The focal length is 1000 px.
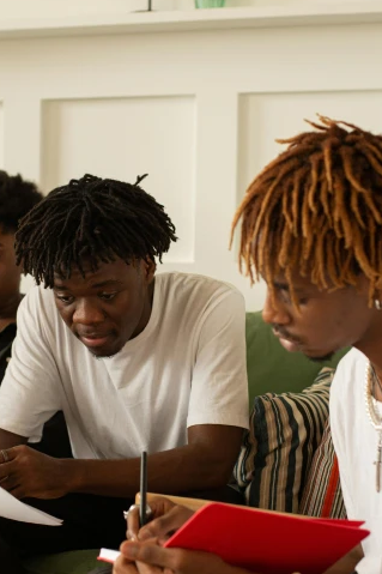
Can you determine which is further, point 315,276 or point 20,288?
point 20,288

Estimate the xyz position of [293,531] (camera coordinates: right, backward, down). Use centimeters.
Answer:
(11, -109, 27)

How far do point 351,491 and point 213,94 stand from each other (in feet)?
5.12

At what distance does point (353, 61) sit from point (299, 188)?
1.52m

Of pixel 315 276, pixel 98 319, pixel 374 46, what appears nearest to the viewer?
pixel 315 276

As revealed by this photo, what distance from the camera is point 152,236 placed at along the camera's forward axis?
1.81 metres

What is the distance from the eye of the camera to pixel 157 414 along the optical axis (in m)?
1.86

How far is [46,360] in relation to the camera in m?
1.89

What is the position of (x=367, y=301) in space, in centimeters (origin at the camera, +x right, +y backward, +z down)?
(21, -119, 2)

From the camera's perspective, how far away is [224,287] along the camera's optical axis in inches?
75.0

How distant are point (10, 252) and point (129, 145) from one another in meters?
0.53

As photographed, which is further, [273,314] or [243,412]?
[243,412]

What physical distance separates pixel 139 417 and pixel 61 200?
42 cm

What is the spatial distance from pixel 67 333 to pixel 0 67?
49.0 inches

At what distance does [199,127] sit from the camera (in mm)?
2685

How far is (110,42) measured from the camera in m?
2.76

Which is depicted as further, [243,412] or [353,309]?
[243,412]

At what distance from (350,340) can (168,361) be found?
68cm

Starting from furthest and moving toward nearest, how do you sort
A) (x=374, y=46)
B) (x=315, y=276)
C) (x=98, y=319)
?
(x=374, y=46) > (x=98, y=319) > (x=315, y=276)

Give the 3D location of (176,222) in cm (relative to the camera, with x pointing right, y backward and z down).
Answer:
(-4, -271, -17)

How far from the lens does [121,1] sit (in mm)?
2757

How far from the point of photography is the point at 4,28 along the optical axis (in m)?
2.76

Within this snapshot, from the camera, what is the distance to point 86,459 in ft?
5.69
